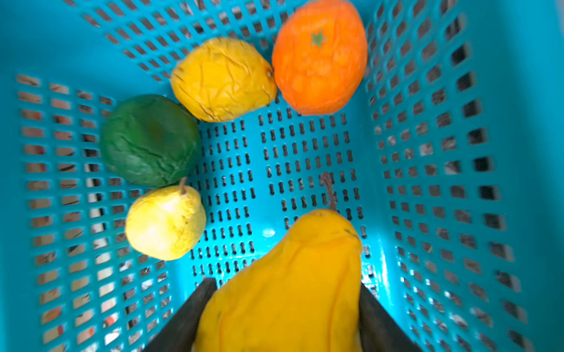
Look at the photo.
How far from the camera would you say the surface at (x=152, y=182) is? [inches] 5.7 inches
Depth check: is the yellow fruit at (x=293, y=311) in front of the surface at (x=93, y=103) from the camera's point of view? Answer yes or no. yes
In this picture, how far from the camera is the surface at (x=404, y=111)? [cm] 11.8 centimeters
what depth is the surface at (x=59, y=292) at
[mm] 122 millimeters
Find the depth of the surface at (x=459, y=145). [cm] 8.6 centimeters
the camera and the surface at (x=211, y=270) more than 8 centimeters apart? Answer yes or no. yes
